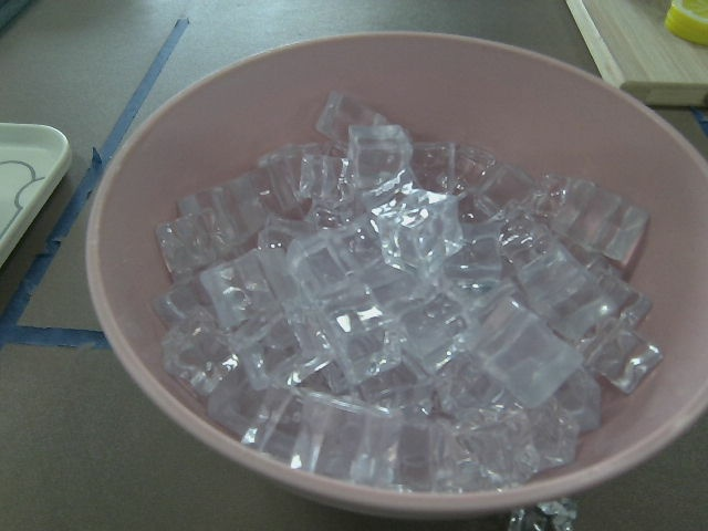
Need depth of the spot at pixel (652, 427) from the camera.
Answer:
It's about 13.1cm away.
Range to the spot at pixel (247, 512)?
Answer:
I'd estimate 19.4cm.
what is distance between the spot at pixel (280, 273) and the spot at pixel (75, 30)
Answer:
Looks like 39.0cm.
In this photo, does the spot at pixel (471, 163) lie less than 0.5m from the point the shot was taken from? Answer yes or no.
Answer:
Yes.
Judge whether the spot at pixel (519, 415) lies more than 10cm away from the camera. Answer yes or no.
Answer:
Yes.
